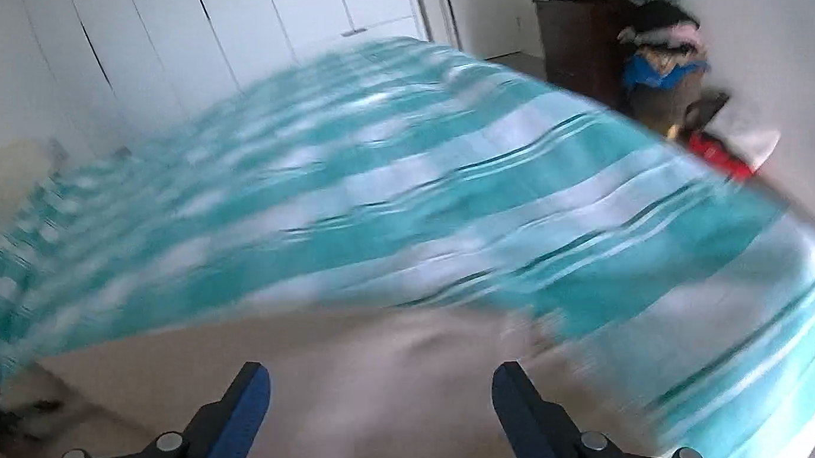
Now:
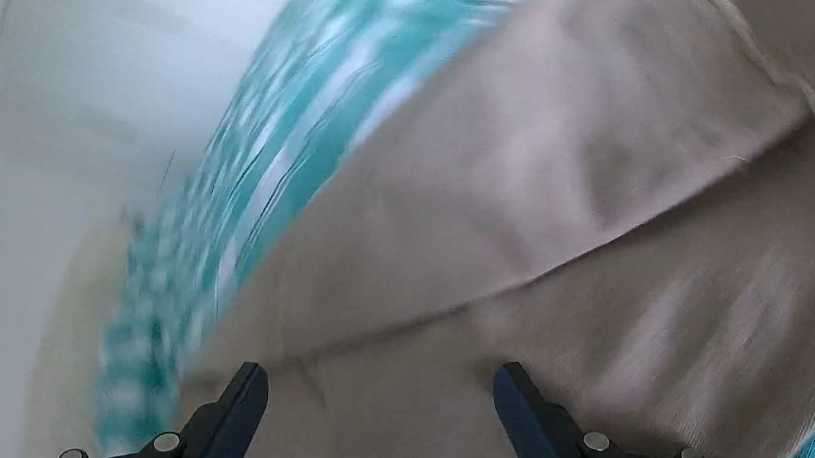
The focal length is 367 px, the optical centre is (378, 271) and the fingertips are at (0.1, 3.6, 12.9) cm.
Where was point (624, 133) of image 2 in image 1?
[389, 447]
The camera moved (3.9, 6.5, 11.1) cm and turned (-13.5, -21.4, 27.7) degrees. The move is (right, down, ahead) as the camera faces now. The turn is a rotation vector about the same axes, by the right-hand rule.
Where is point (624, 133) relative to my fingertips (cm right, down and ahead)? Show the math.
Same point in image 1: (389, 447)
Lens distortion: too large to triangulate
Estimated depth ≈ 9.3 cm
Right of the camera ≈ 8.1 cm
Down from the camera ≈ -4.5 cm
From the fingertips = (right, down, depth) - fingertips = (8.1, -4.5, 9.3) - (0.1, 3.6, 12.9) = (8.0, -8.1, -3.6) cm
Between the fingers? no
